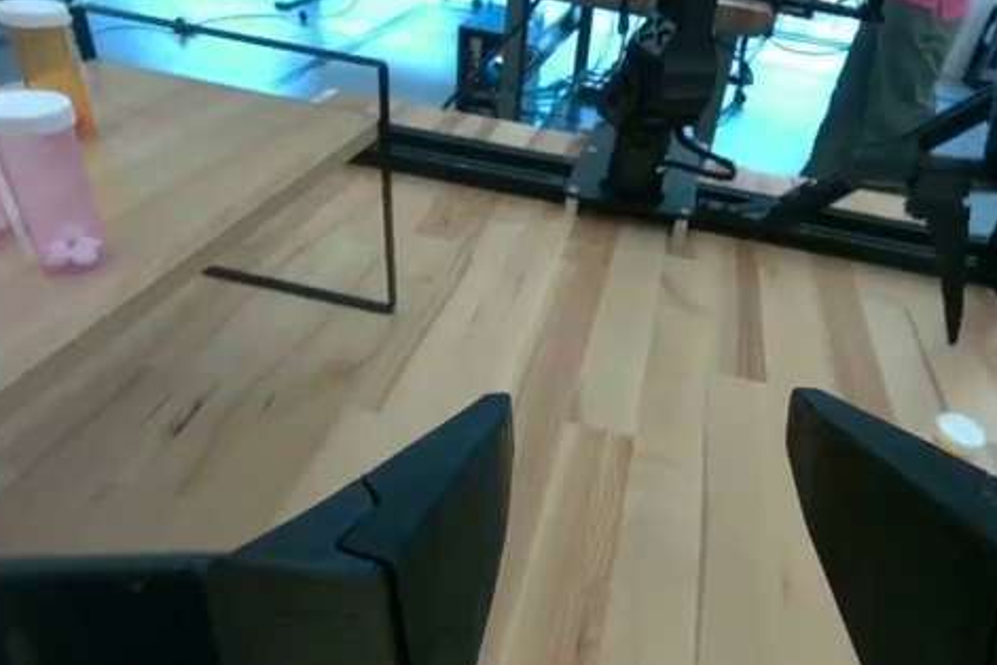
<question>How far left/right, up/down and in/out from the fingertips is the pink medicine bottle @ (26, 117)? Answer in meters. A rough figure will do.</question>
<answer>left 0.19 meters; up 0.04 meters; forward 0.13 meters</answer>
